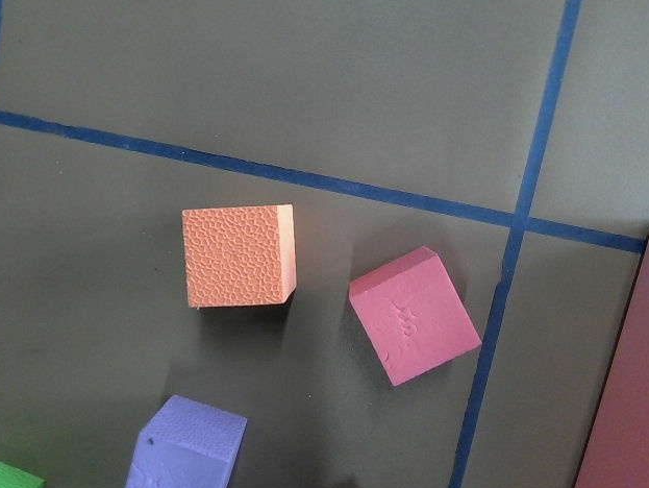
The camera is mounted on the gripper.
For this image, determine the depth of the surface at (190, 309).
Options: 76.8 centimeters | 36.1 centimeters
36.1 centimeters
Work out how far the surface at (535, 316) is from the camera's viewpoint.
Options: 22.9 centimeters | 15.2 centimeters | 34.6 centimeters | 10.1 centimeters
34.6 centimeters
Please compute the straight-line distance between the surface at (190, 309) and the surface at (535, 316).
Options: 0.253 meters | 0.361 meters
0.253 meters
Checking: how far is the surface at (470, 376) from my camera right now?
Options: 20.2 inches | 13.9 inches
13.9 inches
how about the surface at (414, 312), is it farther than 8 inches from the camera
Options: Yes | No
Yes
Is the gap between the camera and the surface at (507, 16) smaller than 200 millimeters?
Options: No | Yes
No
